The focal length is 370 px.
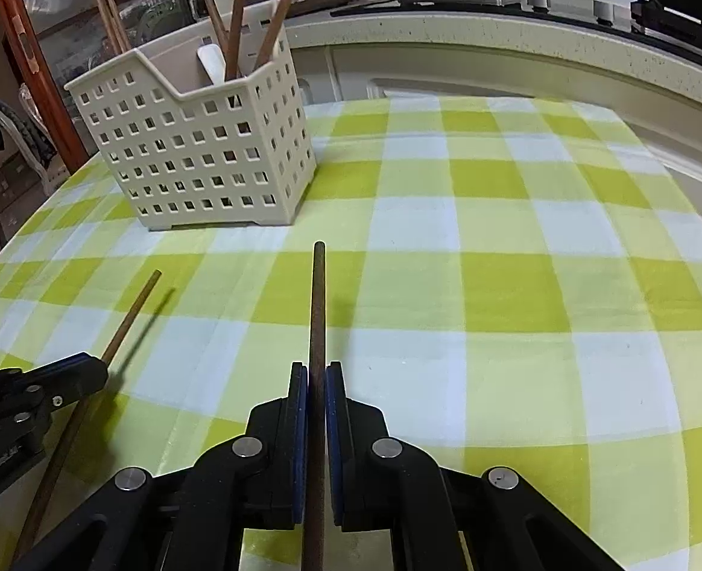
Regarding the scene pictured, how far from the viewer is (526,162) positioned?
0.902 feet

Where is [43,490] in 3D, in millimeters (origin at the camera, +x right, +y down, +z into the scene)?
(-160, 112, 125)

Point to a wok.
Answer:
[686,0]

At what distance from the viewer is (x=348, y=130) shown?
35.8 centimetres

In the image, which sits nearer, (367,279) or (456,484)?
(456,484)

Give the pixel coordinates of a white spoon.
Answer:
[213, 61]

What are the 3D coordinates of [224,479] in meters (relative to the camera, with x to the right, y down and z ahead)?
(-0.025, 0.040, 0.066)

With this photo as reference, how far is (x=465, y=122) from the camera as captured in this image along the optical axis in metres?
0.340

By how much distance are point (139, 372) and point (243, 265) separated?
95mm

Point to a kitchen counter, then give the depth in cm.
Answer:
(493, 31), 35.5 cm

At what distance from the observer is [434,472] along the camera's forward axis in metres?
0.073

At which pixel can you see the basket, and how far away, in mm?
(198, 151), 217 mm

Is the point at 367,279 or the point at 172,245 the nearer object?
the point at 367,279

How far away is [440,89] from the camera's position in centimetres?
48.3

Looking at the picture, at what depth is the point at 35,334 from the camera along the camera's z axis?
0.720ft

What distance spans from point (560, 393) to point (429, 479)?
4.20 inches

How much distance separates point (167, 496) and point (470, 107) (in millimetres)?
426

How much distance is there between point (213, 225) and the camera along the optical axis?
0.273 m

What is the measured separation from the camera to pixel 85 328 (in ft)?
0.704

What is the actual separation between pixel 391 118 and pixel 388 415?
317mm

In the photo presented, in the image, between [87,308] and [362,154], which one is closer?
[87,308]

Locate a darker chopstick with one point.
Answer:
(319, 302)
